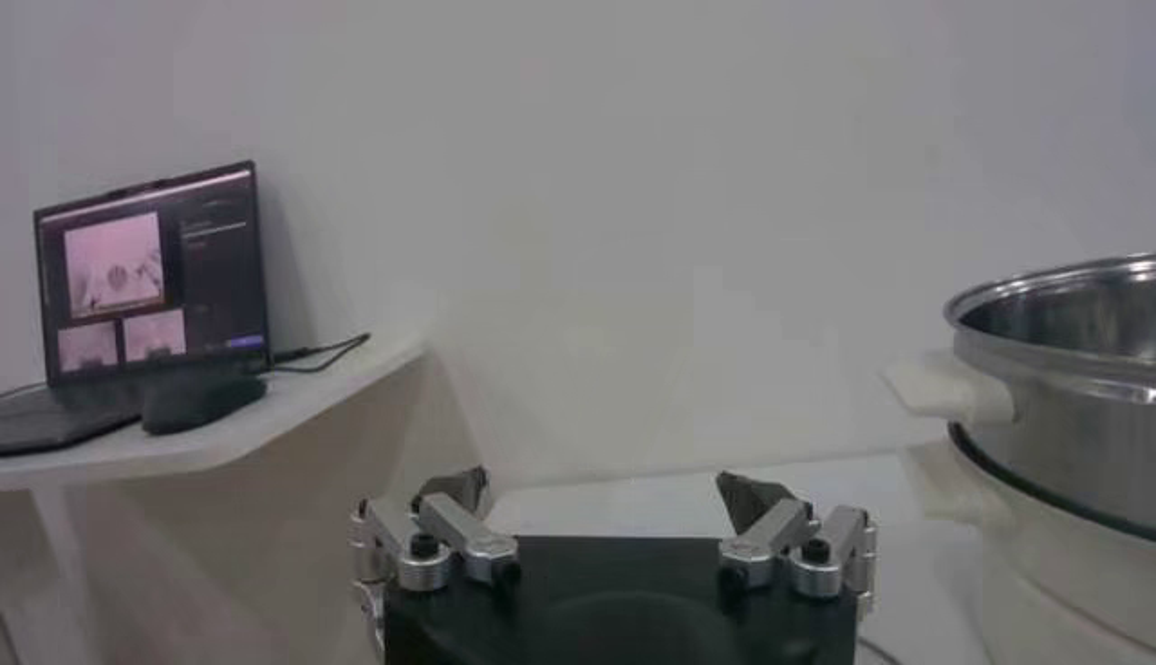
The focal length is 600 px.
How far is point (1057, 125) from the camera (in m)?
0.563
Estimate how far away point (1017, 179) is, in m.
0.577
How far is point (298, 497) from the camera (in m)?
0.806
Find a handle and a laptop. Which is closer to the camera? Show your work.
Handle: pixel (941, 389), depth ≈ 30.3 cm
Laptop: pixel (150, 271), depth ≈ 73.9 cm
Depths: 30.3 < 73.9
Closer to the camera: handle
